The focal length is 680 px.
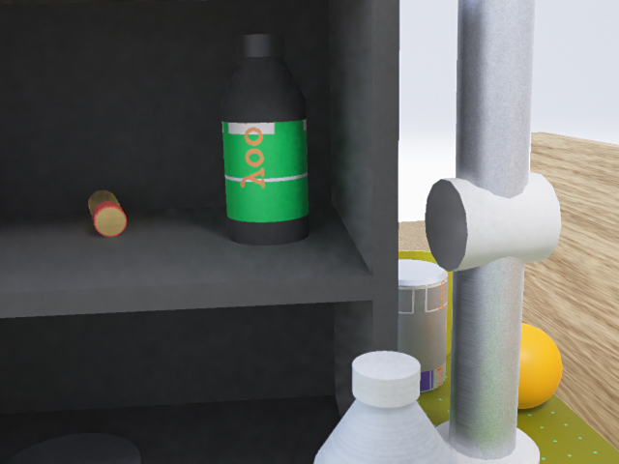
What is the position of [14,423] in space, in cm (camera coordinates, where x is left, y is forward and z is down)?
(24.4, 56.1, 15.8)

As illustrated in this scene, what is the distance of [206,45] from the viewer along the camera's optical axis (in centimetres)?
52.1

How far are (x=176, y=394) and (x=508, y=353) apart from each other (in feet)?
0.953

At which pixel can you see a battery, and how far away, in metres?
(106, 214), 0.452 metres

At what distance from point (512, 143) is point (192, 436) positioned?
1.075 ft

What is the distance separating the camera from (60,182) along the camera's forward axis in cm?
53.7

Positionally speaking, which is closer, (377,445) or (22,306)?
(377,445)

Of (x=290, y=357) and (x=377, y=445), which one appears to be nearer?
(x=377, y=445)

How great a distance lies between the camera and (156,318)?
568 millimetres

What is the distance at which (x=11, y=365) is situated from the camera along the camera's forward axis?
22.39 inches

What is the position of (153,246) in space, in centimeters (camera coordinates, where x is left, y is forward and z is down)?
(9.9, 42.9, 0.9)

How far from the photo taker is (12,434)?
0.544 meters

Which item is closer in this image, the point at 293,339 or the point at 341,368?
the point at 341,368

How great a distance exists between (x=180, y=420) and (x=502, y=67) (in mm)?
371

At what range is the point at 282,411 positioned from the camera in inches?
22.45

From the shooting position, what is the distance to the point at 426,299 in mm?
598

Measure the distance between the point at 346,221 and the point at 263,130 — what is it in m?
0.092

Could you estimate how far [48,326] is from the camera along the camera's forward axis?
1.848 ft

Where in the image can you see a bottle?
(265, 146)
